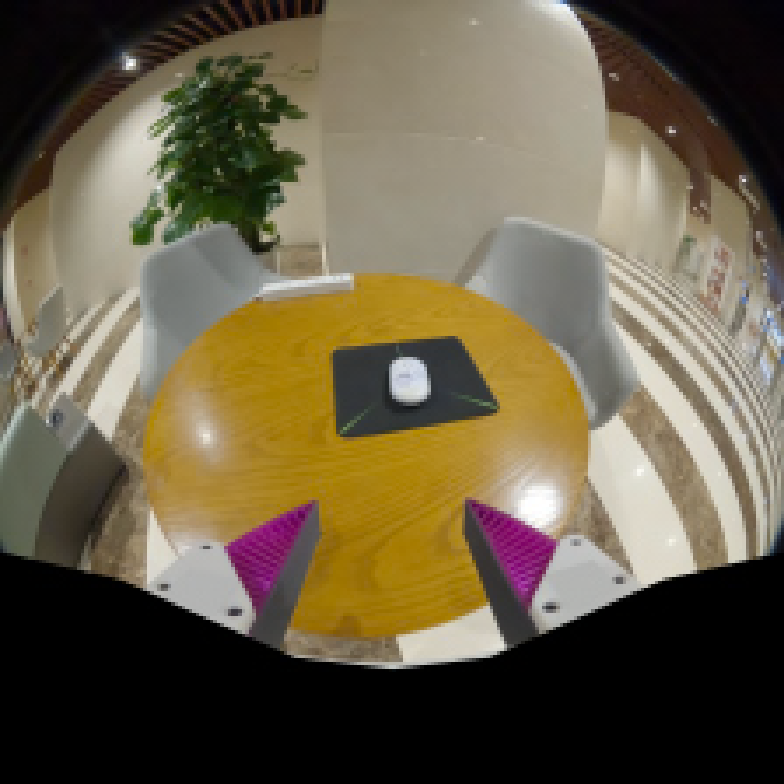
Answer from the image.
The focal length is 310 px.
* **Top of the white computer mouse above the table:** 0.028 m
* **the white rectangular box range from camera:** 0.702 m
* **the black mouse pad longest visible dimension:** 0.250 m
